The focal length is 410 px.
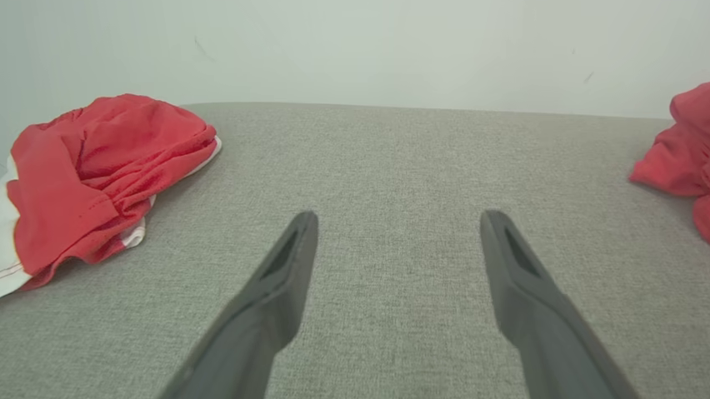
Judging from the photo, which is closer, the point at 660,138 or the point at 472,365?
the point at 472,365

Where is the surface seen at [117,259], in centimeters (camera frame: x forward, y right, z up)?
(26.3, -14.9, -3.8)

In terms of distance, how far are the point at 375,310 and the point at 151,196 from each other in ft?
0.586

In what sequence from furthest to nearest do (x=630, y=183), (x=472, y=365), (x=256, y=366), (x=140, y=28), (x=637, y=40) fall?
1. (x=140, y=28)
2. (x=637, y=40)
3. (x=630, y=183)
4. (x=472, y=365)
5. (x=256, y=366)

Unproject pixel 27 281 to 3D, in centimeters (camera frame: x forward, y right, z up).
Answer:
(24.9, -19.5, -4.9)

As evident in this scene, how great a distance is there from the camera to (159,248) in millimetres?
268

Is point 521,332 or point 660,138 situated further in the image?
point 660,138

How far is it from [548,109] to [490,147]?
33.9 centimetres

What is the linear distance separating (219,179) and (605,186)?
1.004 feet

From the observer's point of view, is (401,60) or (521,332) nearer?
(521,332)

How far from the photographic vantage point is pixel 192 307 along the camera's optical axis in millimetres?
229

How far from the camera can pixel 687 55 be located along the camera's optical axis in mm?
550

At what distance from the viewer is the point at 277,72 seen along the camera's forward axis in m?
0.648

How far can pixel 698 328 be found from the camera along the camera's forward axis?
0.628ft

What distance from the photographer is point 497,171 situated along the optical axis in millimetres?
318

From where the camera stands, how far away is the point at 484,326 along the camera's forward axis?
20.3 cm

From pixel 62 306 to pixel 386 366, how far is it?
0.615 ft

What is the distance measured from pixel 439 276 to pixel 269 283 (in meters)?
0.163

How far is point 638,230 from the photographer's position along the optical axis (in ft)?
0.827

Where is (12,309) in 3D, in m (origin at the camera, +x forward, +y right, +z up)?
(0.239, -0.197, -0.063)

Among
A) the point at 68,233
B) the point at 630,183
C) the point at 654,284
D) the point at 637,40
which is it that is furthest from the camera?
the point at 637,40

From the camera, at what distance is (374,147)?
1.187 ft

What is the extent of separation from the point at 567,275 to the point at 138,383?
235mm
